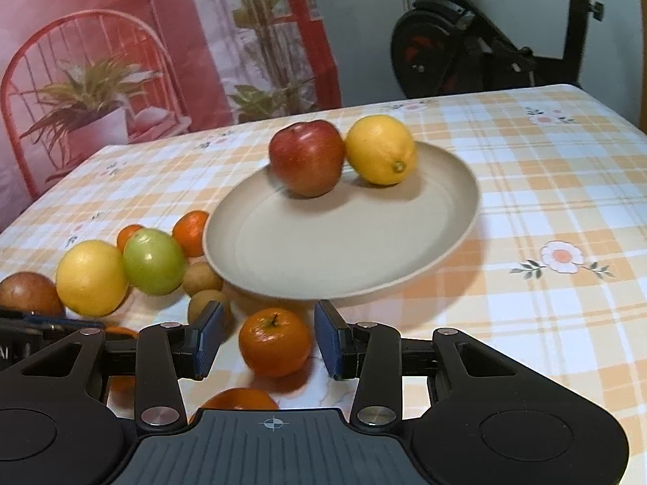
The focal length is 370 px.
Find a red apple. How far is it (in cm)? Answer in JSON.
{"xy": [306, 152], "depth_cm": 26.7}
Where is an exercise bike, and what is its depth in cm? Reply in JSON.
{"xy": [448, 48], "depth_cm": 104.6}
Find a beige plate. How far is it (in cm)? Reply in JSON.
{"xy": [358, 239], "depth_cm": 24.2}
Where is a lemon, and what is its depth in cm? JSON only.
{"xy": [380, 145], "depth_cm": 25.5}
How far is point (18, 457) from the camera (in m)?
0.038
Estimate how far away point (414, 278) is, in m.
0.168
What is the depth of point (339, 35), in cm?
134.5
